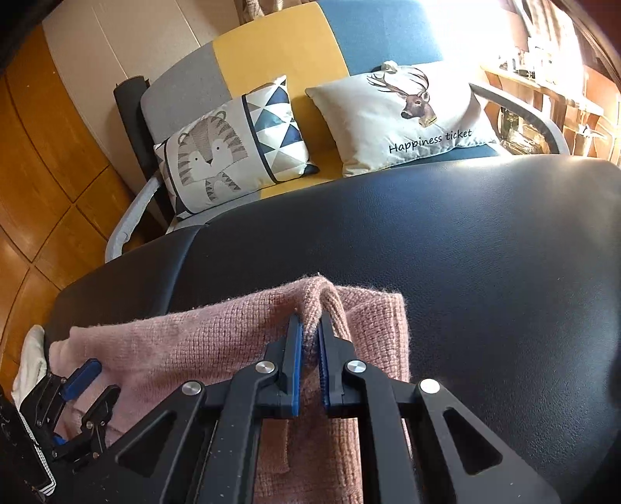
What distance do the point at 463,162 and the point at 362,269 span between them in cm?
19.5

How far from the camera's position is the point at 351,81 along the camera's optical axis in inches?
19.80

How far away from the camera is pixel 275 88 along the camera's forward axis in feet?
1.787

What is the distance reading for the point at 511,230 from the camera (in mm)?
152

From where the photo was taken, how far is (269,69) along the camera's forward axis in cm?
55.1

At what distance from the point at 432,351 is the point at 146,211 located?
1551mm

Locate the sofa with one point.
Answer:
(280,50)

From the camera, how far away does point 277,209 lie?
0.271m

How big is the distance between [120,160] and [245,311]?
1405mm

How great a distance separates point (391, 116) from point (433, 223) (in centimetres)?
45.5

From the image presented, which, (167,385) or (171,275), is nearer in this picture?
(167,385)

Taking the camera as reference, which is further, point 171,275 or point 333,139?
point 333,139

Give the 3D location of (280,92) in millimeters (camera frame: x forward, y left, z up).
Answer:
(553, 73, 471)

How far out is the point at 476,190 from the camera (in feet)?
0.630

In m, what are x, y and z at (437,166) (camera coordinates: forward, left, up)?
(0.232, -0.152, 0.108)

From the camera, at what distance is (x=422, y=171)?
0.767 ft

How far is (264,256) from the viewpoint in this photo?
0.230 meters

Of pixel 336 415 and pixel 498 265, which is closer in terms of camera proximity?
pixel 336 415
